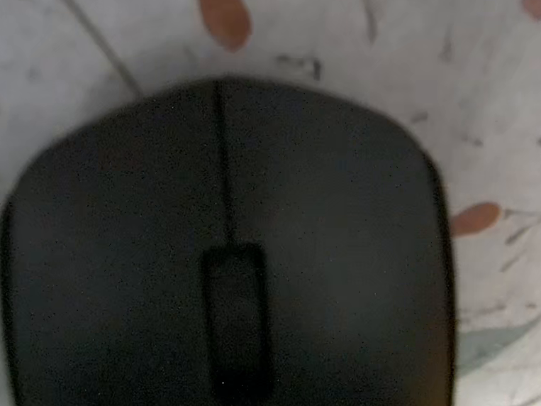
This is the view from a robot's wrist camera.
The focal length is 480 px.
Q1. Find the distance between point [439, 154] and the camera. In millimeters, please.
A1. ~70 mm

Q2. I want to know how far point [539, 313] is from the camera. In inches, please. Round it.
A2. ~4 in

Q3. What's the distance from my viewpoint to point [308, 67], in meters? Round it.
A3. ~0.06 m

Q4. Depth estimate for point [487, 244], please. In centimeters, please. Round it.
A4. ~8 cm

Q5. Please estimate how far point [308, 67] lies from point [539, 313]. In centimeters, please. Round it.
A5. ~6 cm

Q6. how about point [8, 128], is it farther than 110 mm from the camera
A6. no

